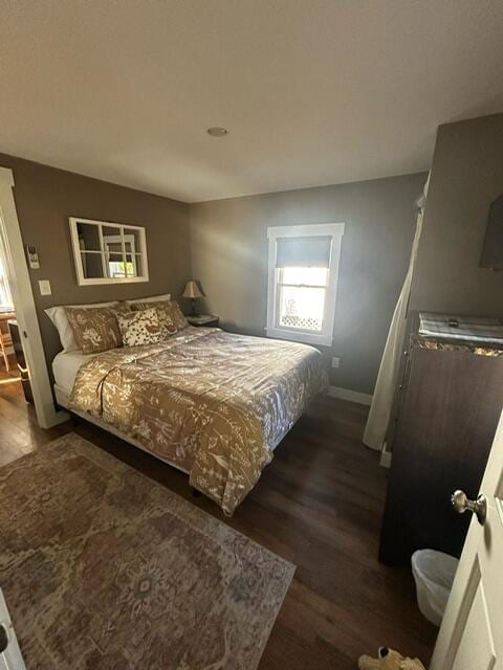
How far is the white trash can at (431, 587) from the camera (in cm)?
109.1
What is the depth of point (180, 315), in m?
3.203
